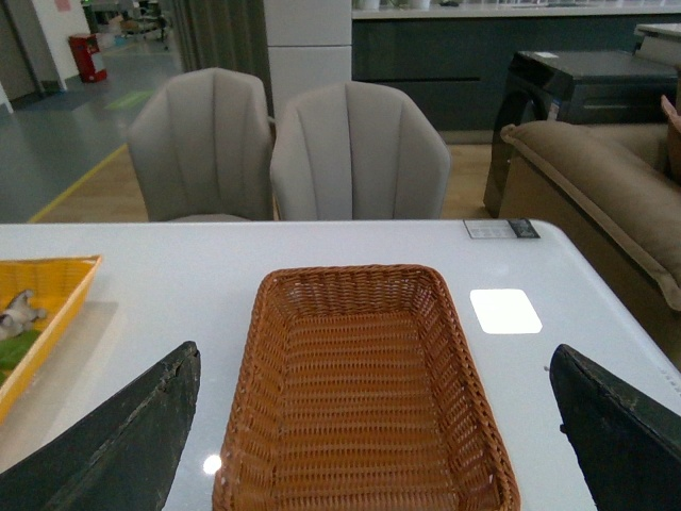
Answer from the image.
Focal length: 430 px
Prompt: Is the spot at x=265, y=116 nearer the camera than the spot at x=367, y=261, or is it the reverse?
Response: The spot at x=367, y=261.

Prompt: Work out how far the spot at x=337, y=459 is from the camera's viewpoint.
Response: 41.3cm.

Prompt: Say the depth of the spot at x=535, y=306.
Response: 63.8cm.

Prompt: In this picture, how far from the camera is the spot at x=352, y=287?
Response: 57.9cm.

